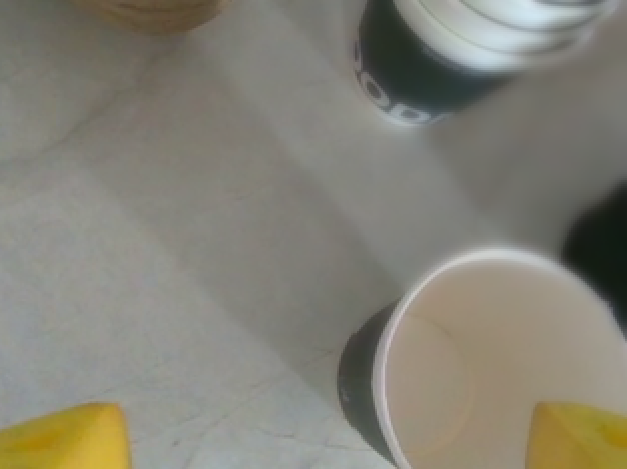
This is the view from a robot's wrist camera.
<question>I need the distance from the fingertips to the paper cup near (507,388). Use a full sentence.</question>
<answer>The paper cup near (507,388) is located 22.5 cm from the end effector's fingertips.</answer>
